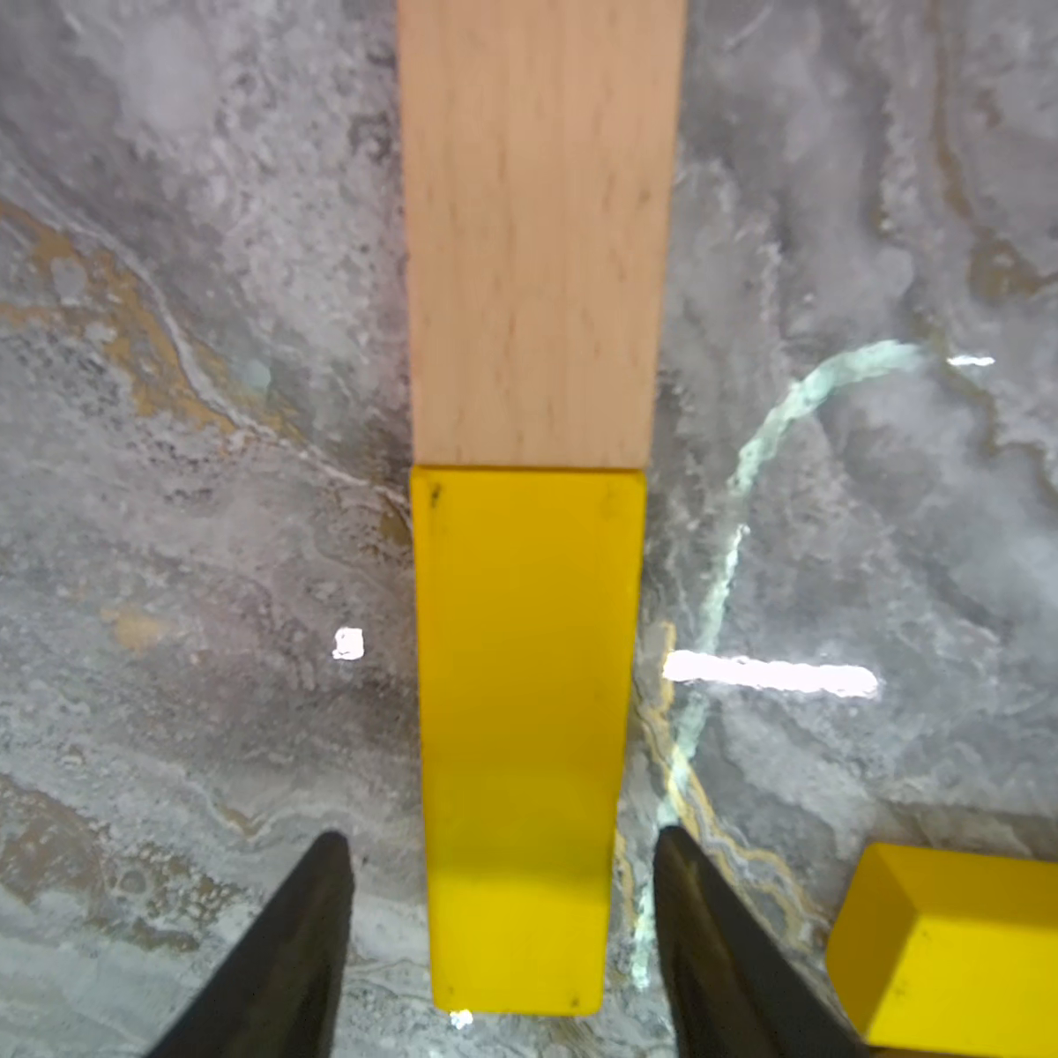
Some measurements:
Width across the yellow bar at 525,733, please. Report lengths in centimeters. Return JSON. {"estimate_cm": 2.9}
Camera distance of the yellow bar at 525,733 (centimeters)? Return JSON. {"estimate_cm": 8.5}
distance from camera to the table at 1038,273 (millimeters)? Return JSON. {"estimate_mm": 79}
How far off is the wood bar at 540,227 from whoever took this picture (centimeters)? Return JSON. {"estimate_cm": 6.5}
